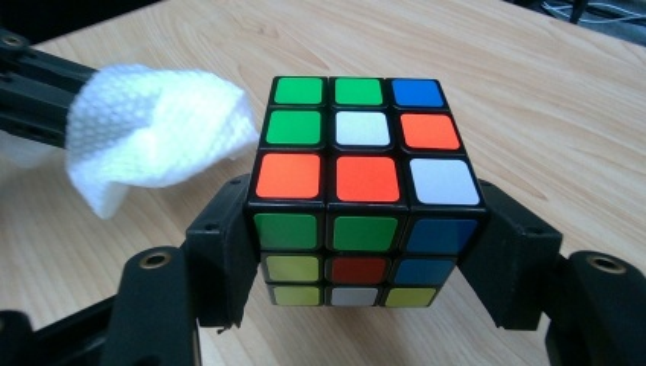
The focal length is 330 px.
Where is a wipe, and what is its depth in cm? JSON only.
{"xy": [150, 133], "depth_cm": 12.4}
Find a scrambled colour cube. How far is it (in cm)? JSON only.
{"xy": [358, 191], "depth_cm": 7.0}
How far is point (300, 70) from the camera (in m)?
0.268
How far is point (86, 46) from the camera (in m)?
0.316
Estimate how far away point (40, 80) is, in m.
0.121
